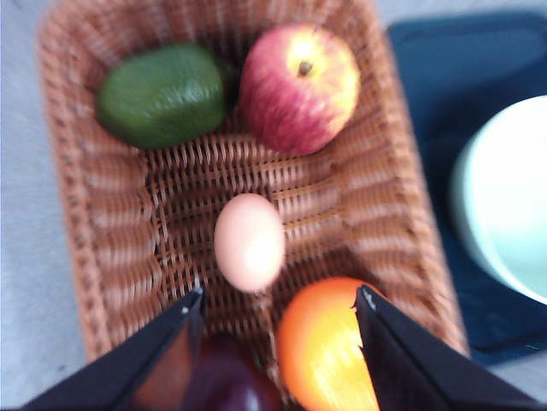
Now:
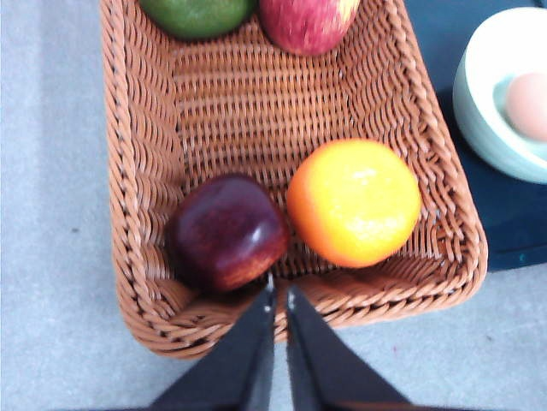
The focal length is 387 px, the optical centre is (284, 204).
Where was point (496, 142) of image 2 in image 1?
[487, 266]
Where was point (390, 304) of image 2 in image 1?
out of view
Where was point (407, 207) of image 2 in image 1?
hidden
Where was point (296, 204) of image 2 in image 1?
[282, 363]
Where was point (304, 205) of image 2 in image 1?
[290, 369]
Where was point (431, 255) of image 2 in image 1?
hidden
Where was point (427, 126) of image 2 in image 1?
[418, 263]
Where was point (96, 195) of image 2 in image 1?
[78, 323]
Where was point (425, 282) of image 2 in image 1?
out of view
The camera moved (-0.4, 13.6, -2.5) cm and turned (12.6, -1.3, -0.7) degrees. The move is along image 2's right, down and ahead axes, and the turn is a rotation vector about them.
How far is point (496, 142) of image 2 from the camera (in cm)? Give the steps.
In image 1: (487, 266)
Lens distortion: small
Corrected for the turn = (487, 266) rotated by (-12.6, 1.3, 0.7) degrees = (510, 362)
Shift in y = 362 - 142 = 220 px
Pixels from centre = 362 - 204 = 158 px
Depth = (focal length × move down - pixels from centre × move ahead) / shift = (387 × 13.6 - 158 × (-2.5)) / 220 = (5263.2 - (-395)) / 220 = 5658.2 / 220 = 25.7 cm
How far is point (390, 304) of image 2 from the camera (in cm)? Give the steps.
In image 1: out of view, so can't triangulate
Depth by eye ≈ 20.3 cm
